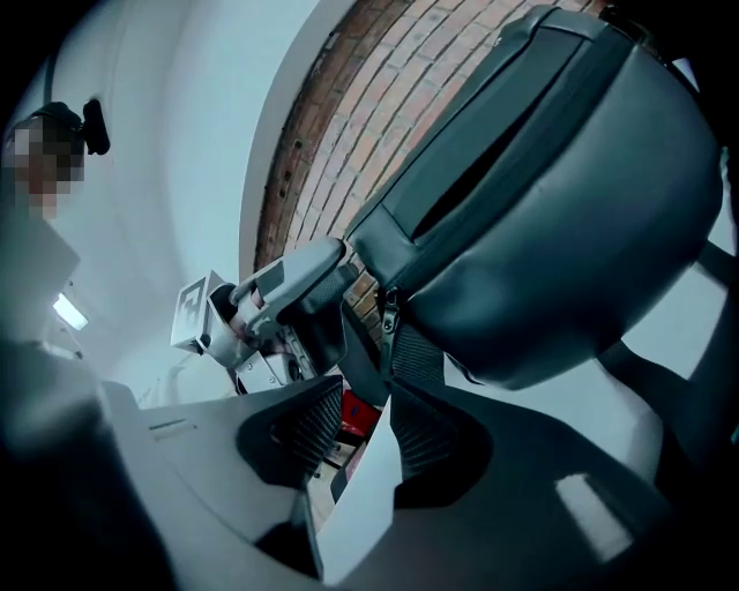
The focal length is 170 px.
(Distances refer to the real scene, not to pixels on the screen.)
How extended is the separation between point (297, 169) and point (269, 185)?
16.9 centimetres

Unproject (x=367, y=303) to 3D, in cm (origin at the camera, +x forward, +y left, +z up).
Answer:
(65.8, 0.2, -3.5)

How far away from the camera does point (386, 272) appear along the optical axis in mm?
135

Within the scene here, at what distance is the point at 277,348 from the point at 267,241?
77.5 centimetres

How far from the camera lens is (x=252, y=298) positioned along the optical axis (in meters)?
0.127

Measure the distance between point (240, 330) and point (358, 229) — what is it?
0.438 ft

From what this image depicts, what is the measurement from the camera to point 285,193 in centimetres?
56.8

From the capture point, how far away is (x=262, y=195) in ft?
1.840

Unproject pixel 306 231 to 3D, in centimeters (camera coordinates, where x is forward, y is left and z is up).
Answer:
(61.9, 23.3, 23.7)

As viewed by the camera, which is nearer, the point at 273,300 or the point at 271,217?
the point at 273,300

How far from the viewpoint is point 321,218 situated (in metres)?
0.562

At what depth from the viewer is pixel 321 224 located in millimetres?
574

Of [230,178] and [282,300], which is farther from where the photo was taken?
[230,178]

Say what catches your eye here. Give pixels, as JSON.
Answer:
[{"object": "bag", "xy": [555, 195]}]

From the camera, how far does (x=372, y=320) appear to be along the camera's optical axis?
2.288 feet

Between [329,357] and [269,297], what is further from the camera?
[329,357]

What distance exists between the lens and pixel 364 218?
0.472 ft

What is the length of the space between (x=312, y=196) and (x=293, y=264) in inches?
20.63
